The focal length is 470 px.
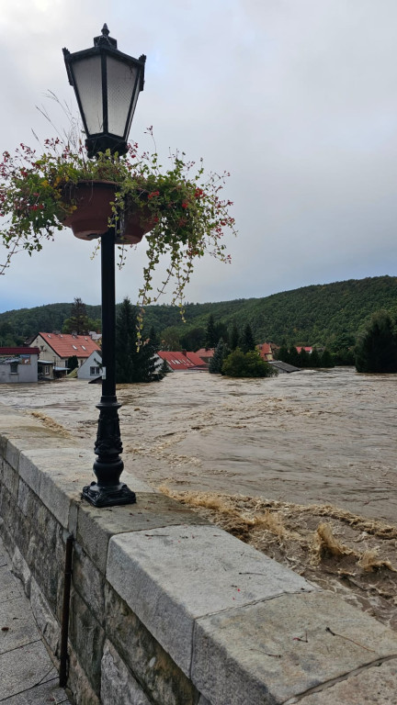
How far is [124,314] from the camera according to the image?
2527 cm

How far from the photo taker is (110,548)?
5.08ft

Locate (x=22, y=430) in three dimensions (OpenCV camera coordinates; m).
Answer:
(-1.39, 0.62, 3.70)

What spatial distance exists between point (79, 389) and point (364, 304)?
69.7 metres

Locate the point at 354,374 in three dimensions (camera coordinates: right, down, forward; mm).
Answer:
(6508, 902, 19609)

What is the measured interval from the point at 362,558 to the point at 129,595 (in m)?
1.20

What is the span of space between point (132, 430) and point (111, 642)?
161 inches

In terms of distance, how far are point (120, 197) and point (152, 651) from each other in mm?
1829

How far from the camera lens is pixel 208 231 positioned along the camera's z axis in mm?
2408

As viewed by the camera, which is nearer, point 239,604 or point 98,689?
point 239,604

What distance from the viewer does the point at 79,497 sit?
202 centimetres

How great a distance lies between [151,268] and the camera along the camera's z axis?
8.25ft

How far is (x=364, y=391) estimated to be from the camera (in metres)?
9.43

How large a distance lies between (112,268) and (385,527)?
1.98 meters

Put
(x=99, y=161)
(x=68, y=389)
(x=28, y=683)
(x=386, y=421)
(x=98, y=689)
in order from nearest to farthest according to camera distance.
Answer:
(x=98, y=689), (x=28, y=683), (x=99, y=161), (x=386, y=421), (x=68, y=389)

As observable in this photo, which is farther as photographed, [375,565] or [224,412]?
[224,412]

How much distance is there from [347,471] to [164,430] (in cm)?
256

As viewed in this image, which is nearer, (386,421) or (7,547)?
(7,547)

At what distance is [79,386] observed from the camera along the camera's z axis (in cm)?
1420

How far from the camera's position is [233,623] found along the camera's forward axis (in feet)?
3.51

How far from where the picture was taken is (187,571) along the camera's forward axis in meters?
1.35

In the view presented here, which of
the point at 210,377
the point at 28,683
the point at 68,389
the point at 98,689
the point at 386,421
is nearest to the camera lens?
the point at 98,689

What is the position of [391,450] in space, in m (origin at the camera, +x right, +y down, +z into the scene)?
(1.70, 0.86, 4.13)
